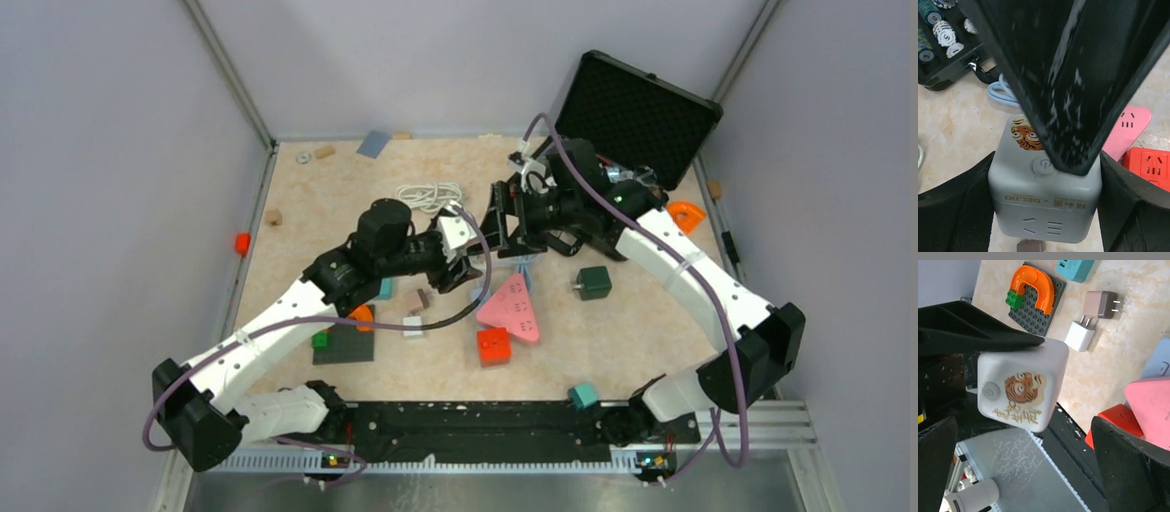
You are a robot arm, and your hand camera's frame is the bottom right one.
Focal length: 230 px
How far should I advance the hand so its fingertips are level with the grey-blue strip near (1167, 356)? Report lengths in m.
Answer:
Looks like 0.139 m.
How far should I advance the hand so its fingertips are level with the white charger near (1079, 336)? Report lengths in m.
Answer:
Looks like 0.243 m.
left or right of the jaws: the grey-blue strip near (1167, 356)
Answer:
Right, as far as I can tell.
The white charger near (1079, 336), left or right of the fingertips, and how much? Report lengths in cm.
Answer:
8.9 cm to the right or so.
